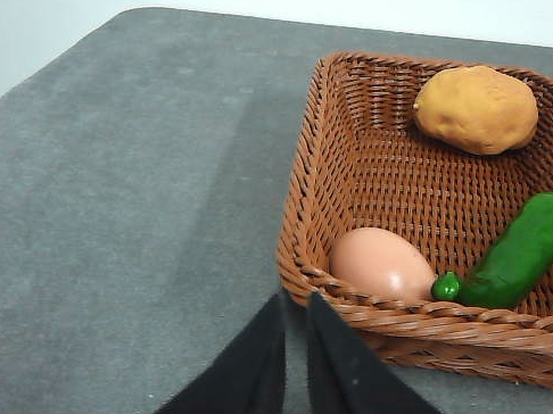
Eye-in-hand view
What's the orange-yellow oval fruit's width (cm)?
6.2 centimetres.
Work out whether the orange-yellow oval fruit or the green pepper is the more distant one.
The orange-yellow oval fruit.
Which is the closer of the two, the egg or the wicker basket?
The egg.
